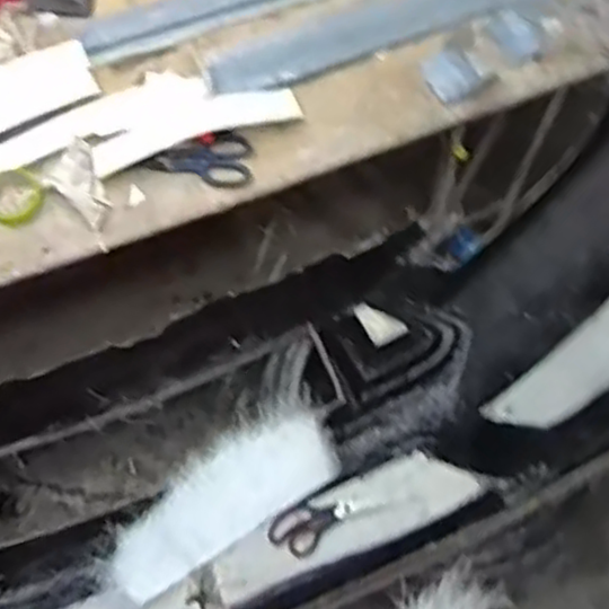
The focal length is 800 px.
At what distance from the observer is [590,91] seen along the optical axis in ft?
4.844

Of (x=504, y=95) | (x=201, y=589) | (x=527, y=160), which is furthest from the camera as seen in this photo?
(x=527, y=160)

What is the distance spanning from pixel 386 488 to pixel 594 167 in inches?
23.23

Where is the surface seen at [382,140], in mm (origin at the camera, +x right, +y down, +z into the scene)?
(127, -265, 1300)

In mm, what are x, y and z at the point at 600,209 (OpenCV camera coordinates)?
(454, -146, 1237)

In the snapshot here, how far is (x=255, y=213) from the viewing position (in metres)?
1.908

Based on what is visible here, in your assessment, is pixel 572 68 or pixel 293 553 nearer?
pixel 293 553

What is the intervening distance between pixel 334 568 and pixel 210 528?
20.5cm

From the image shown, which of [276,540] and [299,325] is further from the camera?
[299,325]

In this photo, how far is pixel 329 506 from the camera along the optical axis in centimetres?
125.9

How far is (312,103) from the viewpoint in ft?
4.477

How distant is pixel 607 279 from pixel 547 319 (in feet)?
0.368

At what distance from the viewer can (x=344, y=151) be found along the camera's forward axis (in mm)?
1284

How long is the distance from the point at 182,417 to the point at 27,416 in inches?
14.14

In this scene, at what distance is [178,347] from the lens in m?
1.448

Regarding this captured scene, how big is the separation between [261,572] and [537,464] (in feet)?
1.513

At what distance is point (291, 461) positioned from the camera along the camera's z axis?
4.252ft

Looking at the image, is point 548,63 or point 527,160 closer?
point 548,63

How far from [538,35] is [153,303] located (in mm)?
989

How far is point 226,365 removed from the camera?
1.474 meters

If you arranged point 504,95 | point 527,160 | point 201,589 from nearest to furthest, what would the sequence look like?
point 201,589 → point 504,95 → point 527,160

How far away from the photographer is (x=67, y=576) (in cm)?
127.8

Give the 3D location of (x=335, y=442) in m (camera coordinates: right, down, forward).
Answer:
(0.054, 0.241, 1.399)
